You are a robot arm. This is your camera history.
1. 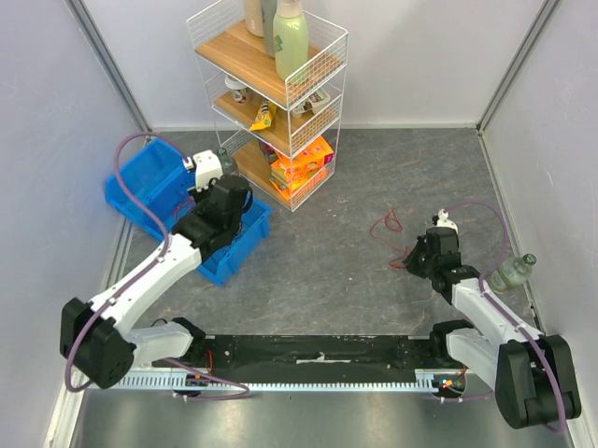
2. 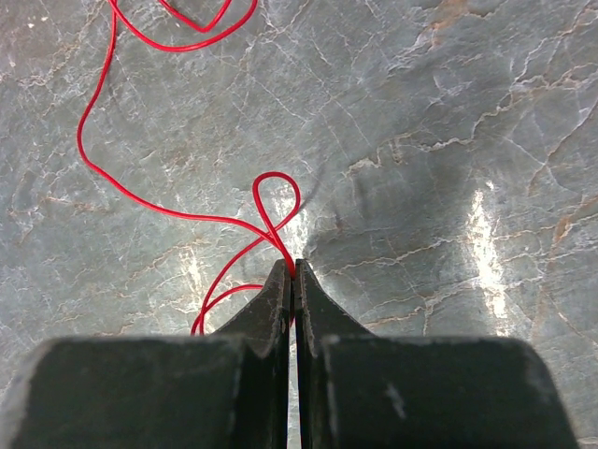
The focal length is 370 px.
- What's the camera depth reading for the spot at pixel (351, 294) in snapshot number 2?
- 16.0 centimeters
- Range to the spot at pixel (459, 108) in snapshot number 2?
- 13.2 centimeters
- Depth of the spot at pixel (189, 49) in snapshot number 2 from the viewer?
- 16.3 centimeters
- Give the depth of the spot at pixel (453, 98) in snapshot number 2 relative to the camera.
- 13.2 centimeters
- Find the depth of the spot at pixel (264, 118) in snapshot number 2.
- 15.8 centimeters
